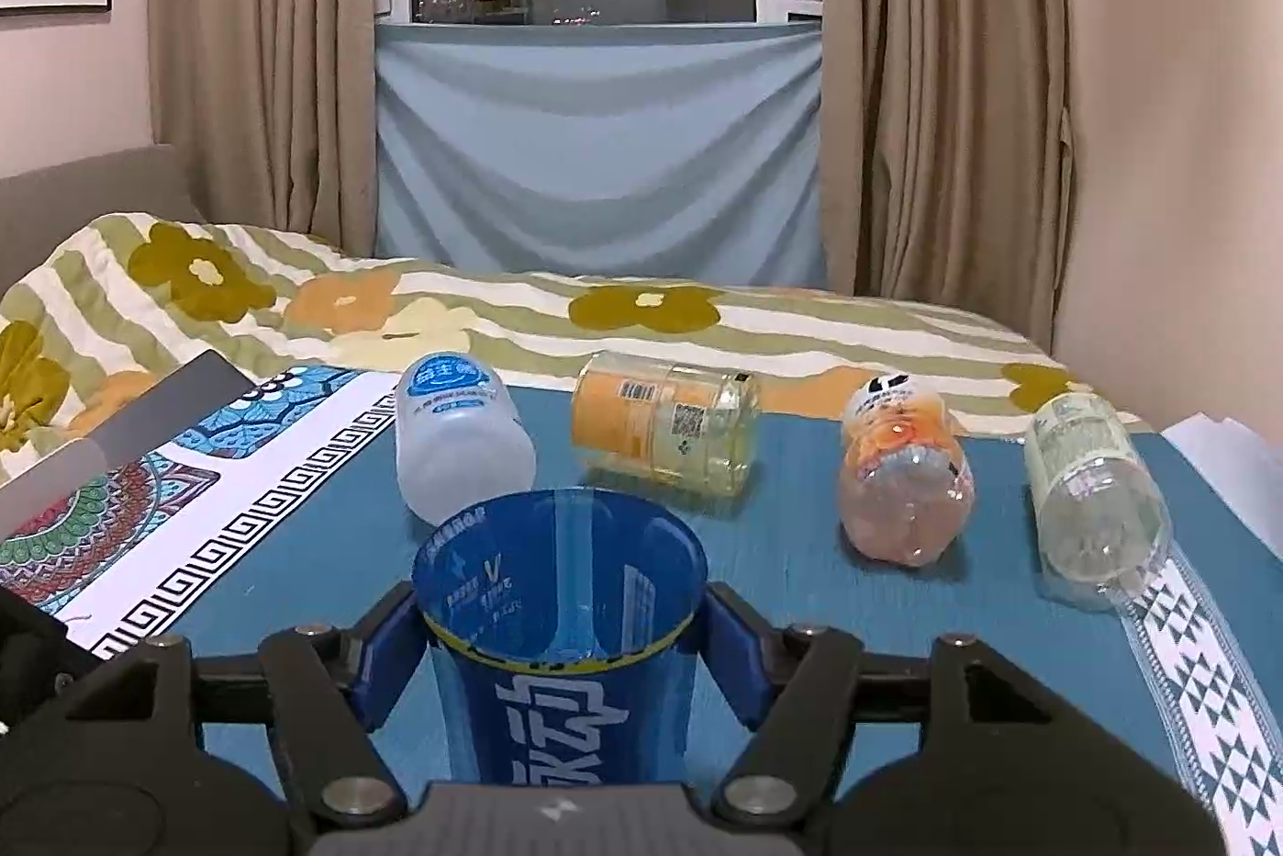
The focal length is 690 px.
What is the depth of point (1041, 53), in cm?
102.6
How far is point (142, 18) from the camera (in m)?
1.35
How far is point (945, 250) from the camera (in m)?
1.33
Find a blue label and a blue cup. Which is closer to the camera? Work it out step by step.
Blue label: pixel (439, 373), depth ≈ 31.8 cm
Blue cup: pixel (561, 605), depth ≈ 17.2 cm
Compare the depths: 17.2 < 31.8
Closer: blue cup
